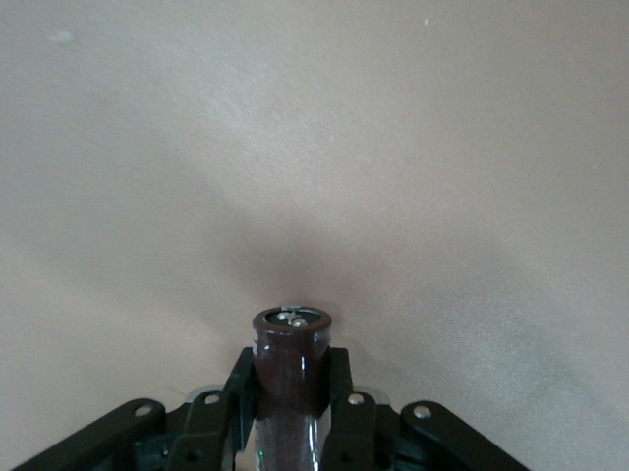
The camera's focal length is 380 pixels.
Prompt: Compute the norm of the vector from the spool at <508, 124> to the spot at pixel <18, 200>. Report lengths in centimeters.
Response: I don't see the spool anywhere in the frame.

